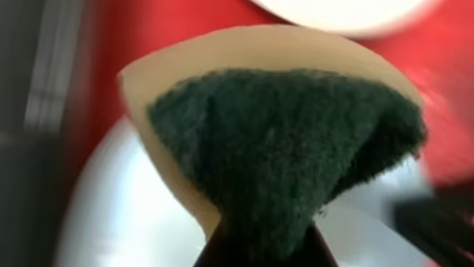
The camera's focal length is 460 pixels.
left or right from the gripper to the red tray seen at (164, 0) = left
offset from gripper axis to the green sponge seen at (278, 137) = right 0.00m and up 0.03m
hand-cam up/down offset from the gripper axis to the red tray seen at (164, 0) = up 0.01m
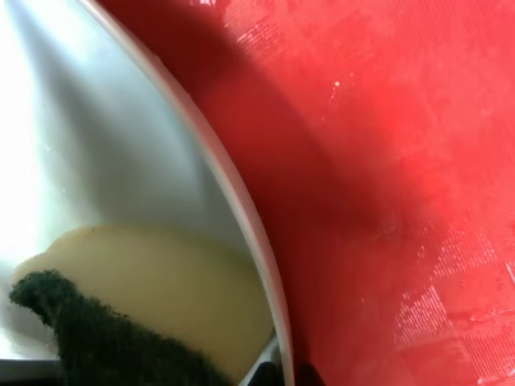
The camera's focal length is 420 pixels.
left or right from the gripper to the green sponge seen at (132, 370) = left
